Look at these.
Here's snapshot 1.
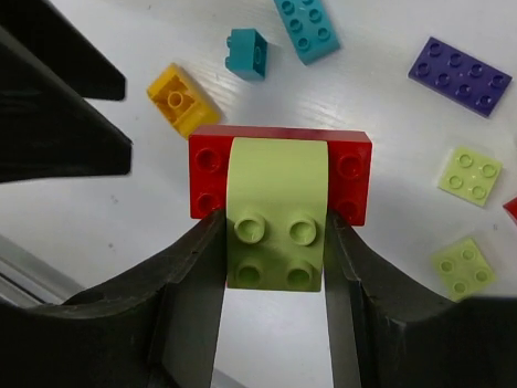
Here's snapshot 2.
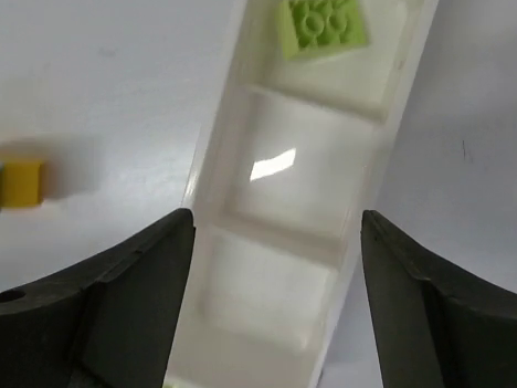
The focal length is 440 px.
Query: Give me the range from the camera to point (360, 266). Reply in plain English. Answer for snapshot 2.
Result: 28.6 cm, roughly.
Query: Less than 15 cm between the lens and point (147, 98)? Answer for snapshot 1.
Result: No.
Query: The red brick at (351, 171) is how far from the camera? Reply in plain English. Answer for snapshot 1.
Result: 14.6 cm from the camera.
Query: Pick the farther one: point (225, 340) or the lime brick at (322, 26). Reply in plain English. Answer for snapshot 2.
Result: Point (225, 340) sits farther back.
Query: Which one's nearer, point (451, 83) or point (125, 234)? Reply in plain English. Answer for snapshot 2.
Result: That's point (451, 83).
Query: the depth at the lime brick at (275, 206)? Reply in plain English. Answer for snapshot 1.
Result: 13.4 cm.
